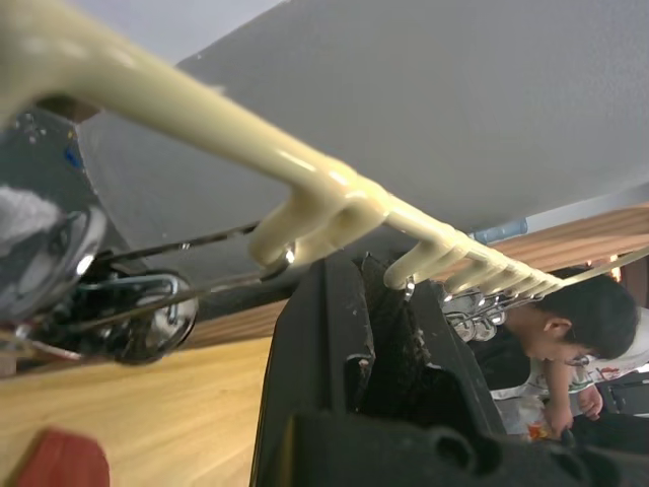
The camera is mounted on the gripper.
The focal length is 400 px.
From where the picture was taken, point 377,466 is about 5 centimeters away.
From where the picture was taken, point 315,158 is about 6 centimeters away.
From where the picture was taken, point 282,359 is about 6 centimeters away.
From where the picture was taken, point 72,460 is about 25 centimeters away.
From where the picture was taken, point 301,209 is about 7 centimeters away.
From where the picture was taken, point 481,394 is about 6 centimeters away.
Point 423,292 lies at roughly 8 centimeters from the camera.
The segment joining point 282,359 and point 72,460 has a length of 26 centimeters.
